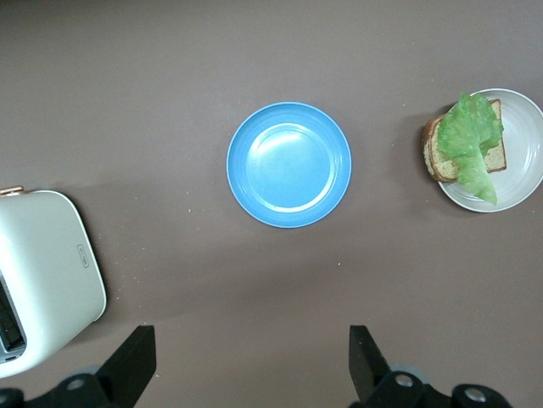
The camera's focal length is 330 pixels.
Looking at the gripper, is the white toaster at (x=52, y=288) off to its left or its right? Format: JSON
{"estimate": "left"}
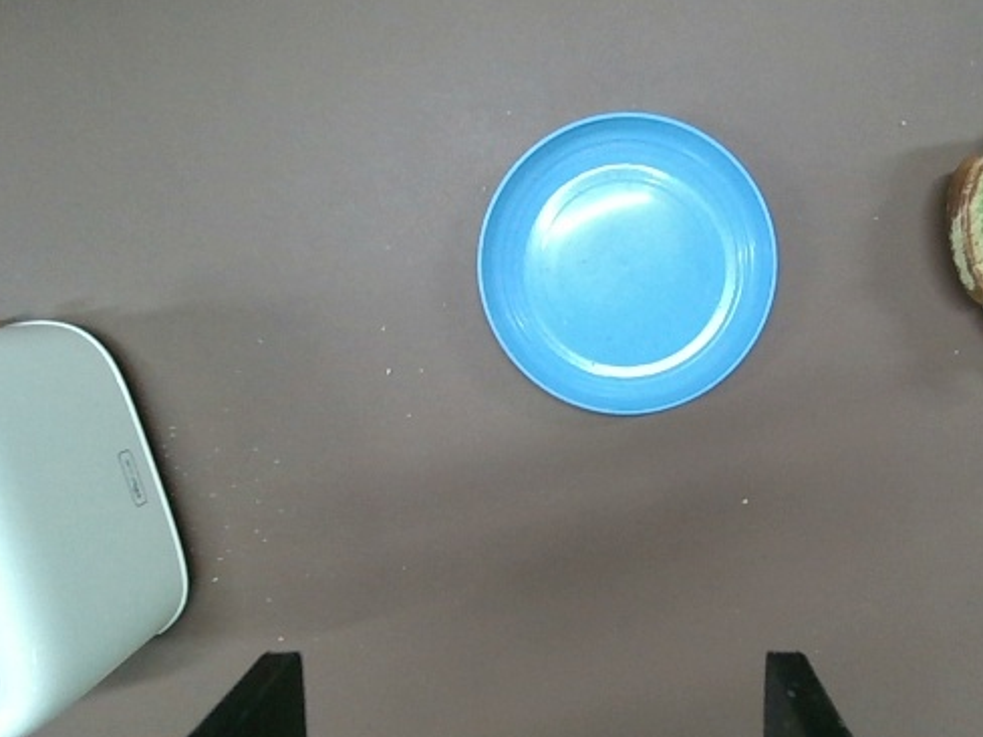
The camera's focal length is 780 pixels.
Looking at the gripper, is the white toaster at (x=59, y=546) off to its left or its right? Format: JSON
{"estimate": "left"}
